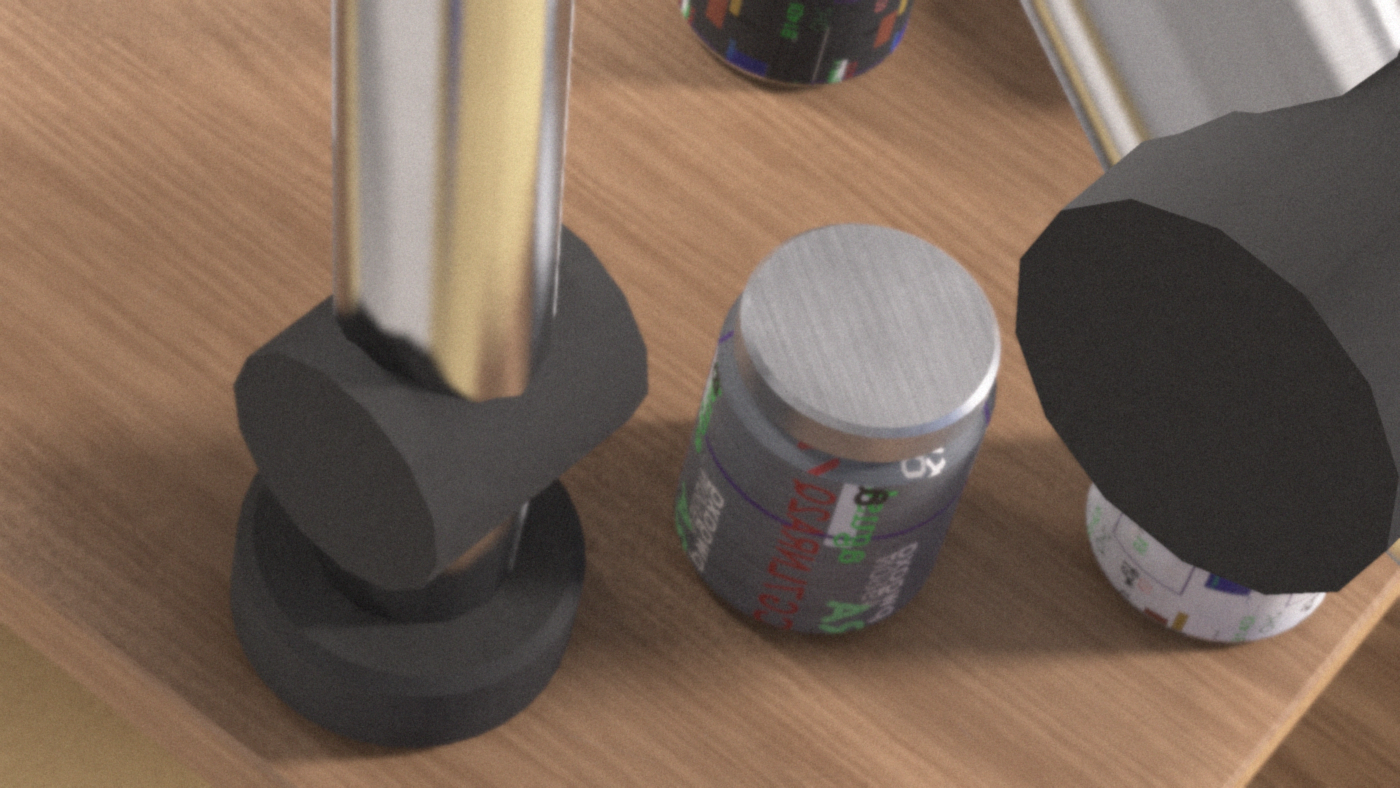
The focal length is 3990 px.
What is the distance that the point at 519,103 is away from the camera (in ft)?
2.96

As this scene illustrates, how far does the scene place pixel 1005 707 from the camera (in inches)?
43.71

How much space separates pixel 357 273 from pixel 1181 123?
15.03 inches

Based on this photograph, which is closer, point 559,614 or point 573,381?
point 573,381

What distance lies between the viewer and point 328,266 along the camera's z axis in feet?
3.80

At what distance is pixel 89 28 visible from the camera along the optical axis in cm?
119.6

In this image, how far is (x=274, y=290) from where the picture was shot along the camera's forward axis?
3.778 feet

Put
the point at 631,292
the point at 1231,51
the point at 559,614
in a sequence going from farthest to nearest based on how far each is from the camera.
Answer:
the point at 631,292
the point at 559,614
the point at 1231,51

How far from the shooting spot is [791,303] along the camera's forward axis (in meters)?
1.05

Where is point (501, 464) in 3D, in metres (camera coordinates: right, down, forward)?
(-0.049, 0.017, 0.983)

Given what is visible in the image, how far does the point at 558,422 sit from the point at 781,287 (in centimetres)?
9.1

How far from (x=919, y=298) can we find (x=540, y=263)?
0.14 m

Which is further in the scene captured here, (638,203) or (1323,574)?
(638,203)

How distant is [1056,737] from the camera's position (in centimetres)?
110.7

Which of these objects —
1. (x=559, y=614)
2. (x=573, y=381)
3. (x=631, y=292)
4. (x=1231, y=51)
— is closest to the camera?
(x=1231, y=51)

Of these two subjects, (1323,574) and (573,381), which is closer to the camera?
(1323,574)

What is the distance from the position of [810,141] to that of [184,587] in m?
0.25

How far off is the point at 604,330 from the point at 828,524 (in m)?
0.10

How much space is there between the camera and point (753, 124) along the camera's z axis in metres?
1.22

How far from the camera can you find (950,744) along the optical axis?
110.0 cm

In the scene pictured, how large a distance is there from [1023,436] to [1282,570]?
21.75 inches

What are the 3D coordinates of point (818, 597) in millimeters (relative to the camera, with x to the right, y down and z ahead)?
(32, 56, 1092)

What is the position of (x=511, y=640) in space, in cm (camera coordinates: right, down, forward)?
(-5.0, 6.5, 105.5)
